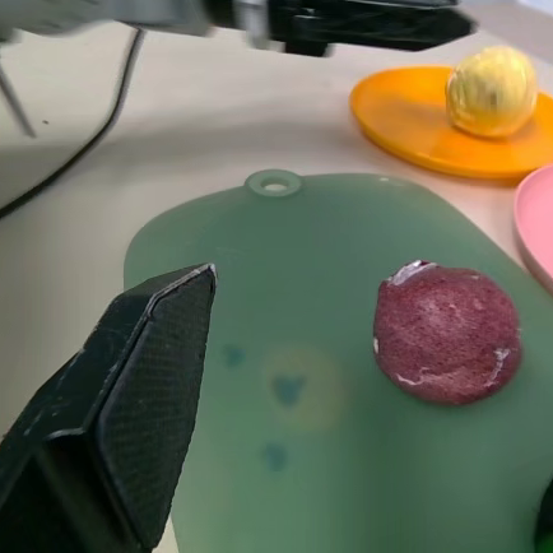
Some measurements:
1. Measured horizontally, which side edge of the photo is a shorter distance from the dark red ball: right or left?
right
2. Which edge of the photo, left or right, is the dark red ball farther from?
left
